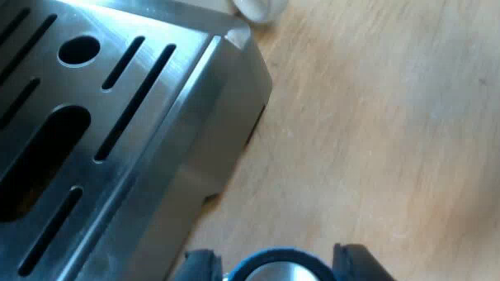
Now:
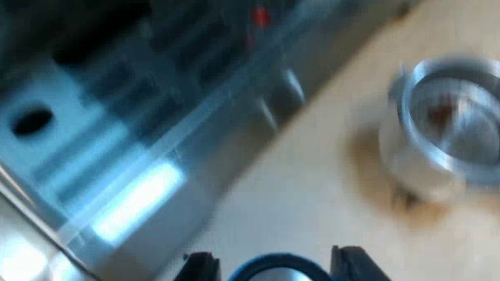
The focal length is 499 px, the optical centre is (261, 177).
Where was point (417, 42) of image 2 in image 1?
[247, 228]
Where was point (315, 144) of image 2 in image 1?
out of view
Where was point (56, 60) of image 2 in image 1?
out of view
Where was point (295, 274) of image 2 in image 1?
moved
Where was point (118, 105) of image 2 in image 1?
out of view
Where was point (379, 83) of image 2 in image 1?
out of view
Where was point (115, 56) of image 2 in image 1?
out of view
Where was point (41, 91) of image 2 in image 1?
out of view
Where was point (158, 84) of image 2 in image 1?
out of view
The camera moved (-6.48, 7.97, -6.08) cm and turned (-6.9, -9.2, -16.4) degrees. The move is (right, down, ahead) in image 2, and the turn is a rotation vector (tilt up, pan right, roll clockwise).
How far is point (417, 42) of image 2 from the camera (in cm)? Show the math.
In image 1: (247, 228)
Lens distortion: small
With the camera's turn undone = (247, 228) rotated by (6.9, 9.2, 16.4) degrees = (321, 174)
Parallax in y = 174 − 42 = 132 px
Pixels from centre = 174 − 177 = -3 px
Depth = (focal length × move down − pixels from centre × move ahead) / parallax = (499 × 7.97 − (-3) × (-6.08)) / 132 = (3977.03 − 18.24) / 132 = 3958.79 / 132 = 30.0 cm
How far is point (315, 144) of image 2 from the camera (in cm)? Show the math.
In image 1: out of view, so can't triangulate
Estimated depth ≈ 27.3 cm
